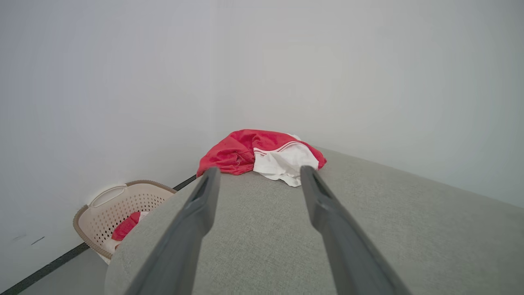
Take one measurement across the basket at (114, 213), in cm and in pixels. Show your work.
Actual span ≈ 24.2 cm
Endpoints: (86, 244), (147, 180)
Span in pixels = √((147 - 86)² + (244 - 180)²) = 88 px
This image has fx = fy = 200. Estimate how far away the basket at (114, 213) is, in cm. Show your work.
Depth = focal length × actual span / span in pixels = 200 × 24.2 / 88 = 55.0 cm
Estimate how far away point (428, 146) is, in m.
0.554
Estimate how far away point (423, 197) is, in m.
0.354
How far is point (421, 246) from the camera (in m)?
0.259
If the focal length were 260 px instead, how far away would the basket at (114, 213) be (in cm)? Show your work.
Depth = focal length × actual span / span in pixels = 260 × 24.2 / 88 = 71.5 cm
